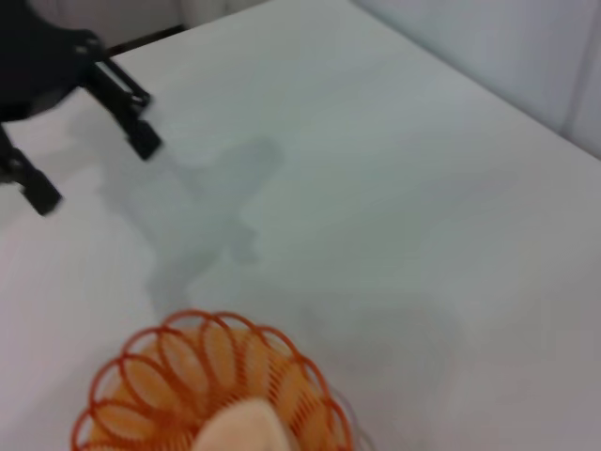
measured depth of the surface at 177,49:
68.5 centimeters.
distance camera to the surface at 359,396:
35.8 centimeters.
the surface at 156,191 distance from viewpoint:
51.2 centimeters.
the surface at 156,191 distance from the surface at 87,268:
9.5 centimeters.
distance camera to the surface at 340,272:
42.9 centimeters.
